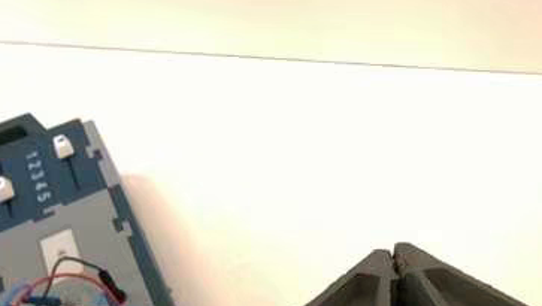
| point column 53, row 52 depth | 89 cm |
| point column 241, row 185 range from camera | 65 cm |
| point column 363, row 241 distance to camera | 58 cm |
